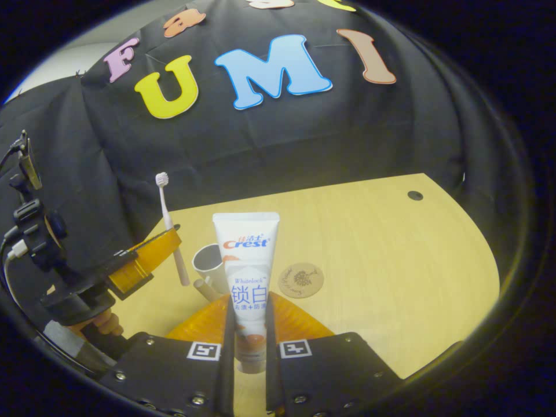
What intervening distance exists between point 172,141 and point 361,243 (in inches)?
31.77

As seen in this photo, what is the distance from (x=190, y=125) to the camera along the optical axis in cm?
62.4

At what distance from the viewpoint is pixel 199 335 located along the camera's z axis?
0.234 ft

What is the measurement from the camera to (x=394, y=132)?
1.677 ft

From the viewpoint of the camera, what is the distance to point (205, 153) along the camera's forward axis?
2.261 ft

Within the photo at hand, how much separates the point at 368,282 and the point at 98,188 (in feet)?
3.844

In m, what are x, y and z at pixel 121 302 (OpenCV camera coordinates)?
(-0.408, 0.293, 0.305)

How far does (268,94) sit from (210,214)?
528 mm

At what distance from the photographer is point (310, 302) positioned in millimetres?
279

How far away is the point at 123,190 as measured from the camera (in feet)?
2.562

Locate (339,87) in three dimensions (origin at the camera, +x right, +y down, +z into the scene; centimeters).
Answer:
(21.6, -43.6, 45.4)

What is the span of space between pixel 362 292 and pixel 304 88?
2.085 feet

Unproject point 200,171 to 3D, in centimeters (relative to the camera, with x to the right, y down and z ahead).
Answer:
(-33.0, -18.4, 73.7)

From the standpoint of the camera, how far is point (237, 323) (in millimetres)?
109

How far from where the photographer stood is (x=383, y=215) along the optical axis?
17.16 inches

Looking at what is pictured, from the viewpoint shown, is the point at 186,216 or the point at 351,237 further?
the point at 186,216

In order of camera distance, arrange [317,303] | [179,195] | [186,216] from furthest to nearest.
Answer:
[179,195], [186,216], [317,303]

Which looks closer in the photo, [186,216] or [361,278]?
[361,278]

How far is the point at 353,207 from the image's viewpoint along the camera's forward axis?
1.649 feet

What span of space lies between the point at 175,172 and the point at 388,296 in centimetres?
90.0

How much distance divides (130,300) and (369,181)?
0.860m

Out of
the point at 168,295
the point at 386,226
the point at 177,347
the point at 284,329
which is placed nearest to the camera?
the point at 177,347

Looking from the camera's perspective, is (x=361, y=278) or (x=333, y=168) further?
(x=333, y=168)
